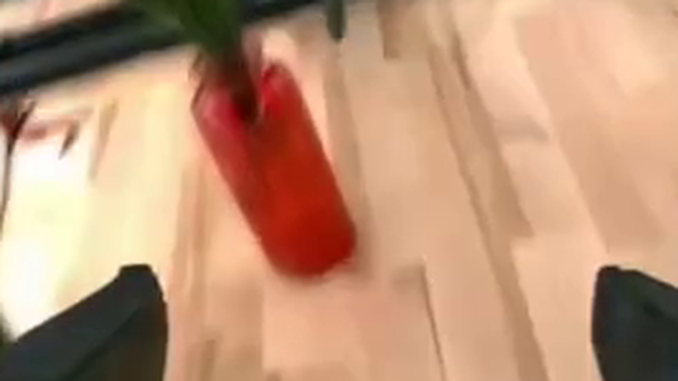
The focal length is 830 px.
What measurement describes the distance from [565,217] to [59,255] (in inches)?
12.04

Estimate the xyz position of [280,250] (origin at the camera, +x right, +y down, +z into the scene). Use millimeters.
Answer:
(-30, 30, 415)

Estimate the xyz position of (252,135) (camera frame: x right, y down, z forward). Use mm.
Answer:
(-38, -24, 361)

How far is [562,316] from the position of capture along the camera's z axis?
15.12 inches

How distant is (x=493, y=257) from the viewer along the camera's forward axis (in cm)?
41.8

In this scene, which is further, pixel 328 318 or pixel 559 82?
pixel 559 82

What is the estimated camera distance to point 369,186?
479 millimetres

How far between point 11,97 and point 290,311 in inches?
14.47

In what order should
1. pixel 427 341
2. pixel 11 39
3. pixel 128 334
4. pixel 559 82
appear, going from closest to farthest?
pixel 128 334, pixel 427 341, pixel 559 82, pixel 11 39

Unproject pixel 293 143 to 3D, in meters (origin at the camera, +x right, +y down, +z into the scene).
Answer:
(-0.021, -0.021, 0.372)

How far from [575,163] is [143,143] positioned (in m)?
0.292

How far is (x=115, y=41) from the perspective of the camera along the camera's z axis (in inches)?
25.84

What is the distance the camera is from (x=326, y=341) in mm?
410

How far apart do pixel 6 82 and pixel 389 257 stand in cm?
39.8

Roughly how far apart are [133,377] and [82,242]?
0.447 m

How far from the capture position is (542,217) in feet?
1.402

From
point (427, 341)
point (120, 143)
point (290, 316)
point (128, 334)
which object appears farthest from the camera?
point (120, 143)

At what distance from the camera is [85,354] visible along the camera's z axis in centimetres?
7.9

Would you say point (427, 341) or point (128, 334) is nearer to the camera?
point (128, 334)

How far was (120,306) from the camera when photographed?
92mm

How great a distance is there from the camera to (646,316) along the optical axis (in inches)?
3.69

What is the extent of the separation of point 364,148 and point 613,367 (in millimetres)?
404

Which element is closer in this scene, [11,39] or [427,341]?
[427,341]
